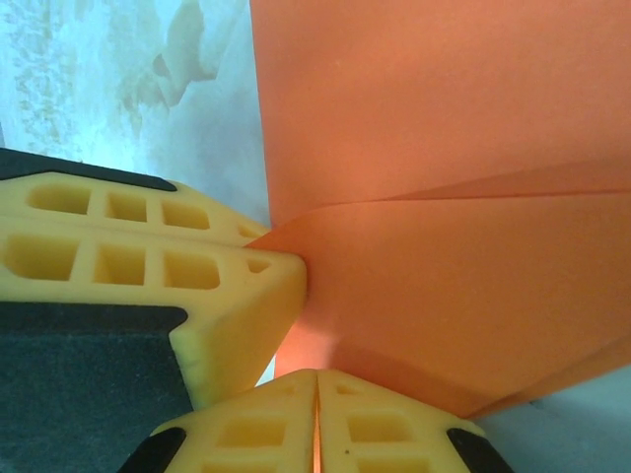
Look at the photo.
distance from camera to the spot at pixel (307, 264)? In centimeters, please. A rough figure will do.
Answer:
9 cm.
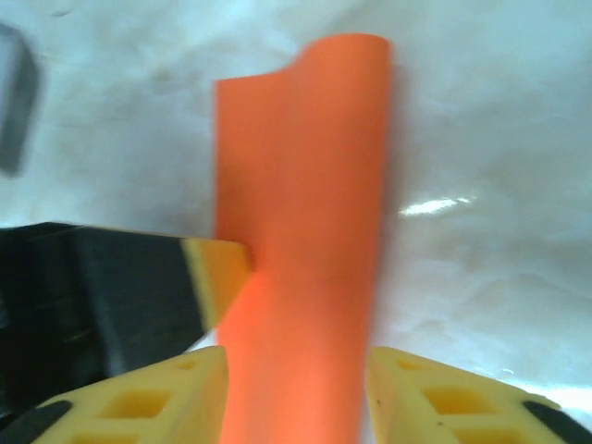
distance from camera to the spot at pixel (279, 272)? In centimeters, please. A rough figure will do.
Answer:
14 cm.
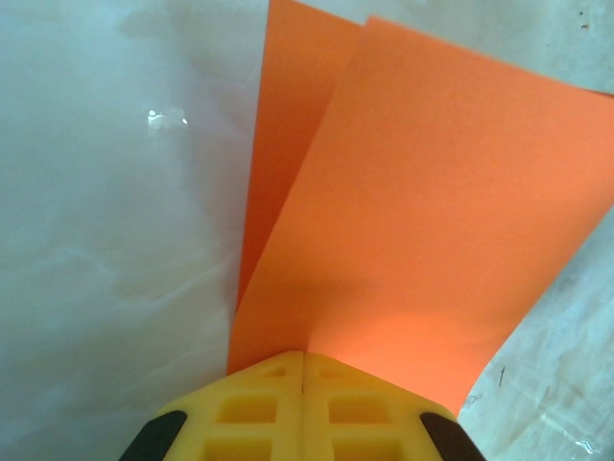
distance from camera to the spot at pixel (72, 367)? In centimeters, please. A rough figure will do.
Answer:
7 cm.
